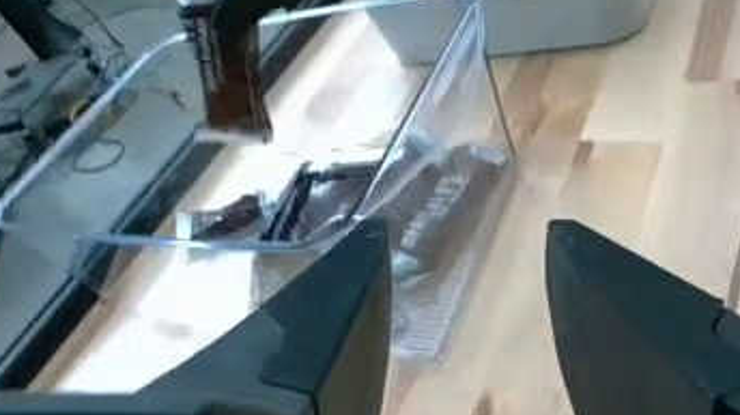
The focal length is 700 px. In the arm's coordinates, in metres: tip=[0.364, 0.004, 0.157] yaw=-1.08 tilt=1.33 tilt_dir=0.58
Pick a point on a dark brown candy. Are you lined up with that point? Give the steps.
Dark brown candy: pixel (224, 74)
Going straight down, the gripper lands: below the image
Error right in the image ≈ -0.091 m
Error up in the image ≈ 0.145 m
Image right, in the arm's axes = (cos(yaw), sin(yaw)) = (cos(-1.08), sin(-1.08)) = (0.471, -0.882)
Image up, in the arm's axes = (-sin(yaw), cos(yaw)) = (0.882, 0.471)
Move = error right · image right + error up · image up = -0.091 · (0.471, -0.882) + 0.145 · (0.882, 0.471) = (0.085, 0.149) m
Goal = tip + move = (0.364, 0.004) + (0.085, 0.149) = (0.449, 0.153) m
Length of the move = √(0.085² + 0.149²) = 0.172 m
Lined up (within 0.02 m)? 0.172 ≥ 0.02, so no
